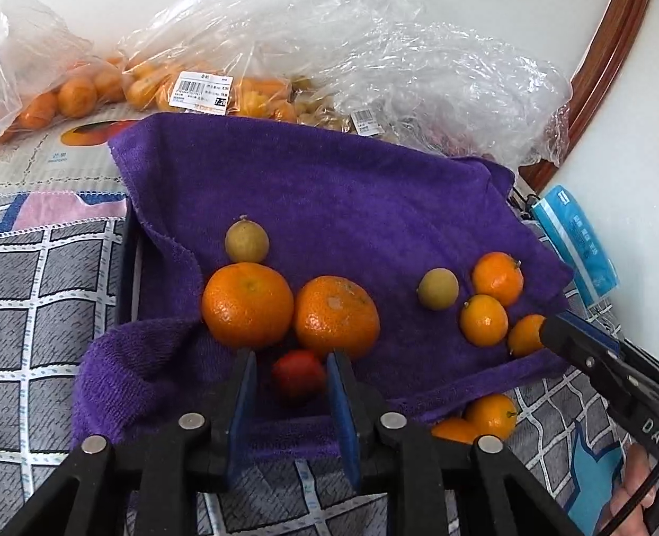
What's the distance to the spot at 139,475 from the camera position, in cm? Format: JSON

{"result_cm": 5.7}

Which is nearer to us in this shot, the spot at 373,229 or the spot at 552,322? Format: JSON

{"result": "spot at 552,322"}

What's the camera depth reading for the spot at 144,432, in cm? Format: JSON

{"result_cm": 7.9}

